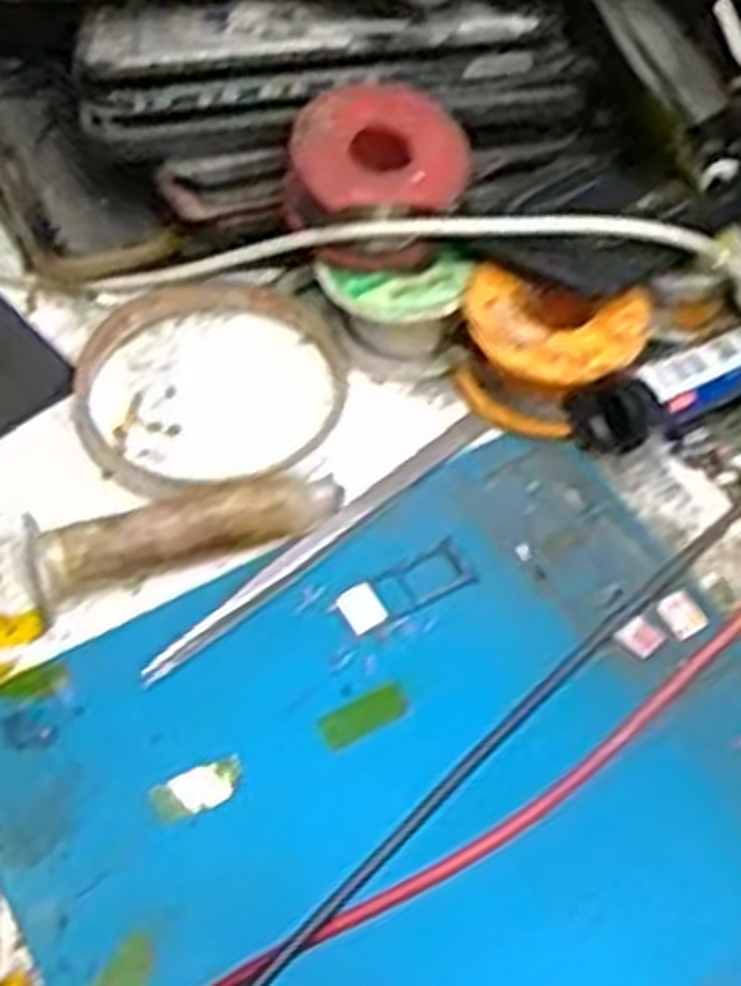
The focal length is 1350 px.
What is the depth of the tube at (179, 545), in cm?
37.6
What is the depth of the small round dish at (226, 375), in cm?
41.5
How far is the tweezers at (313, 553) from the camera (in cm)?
38.2
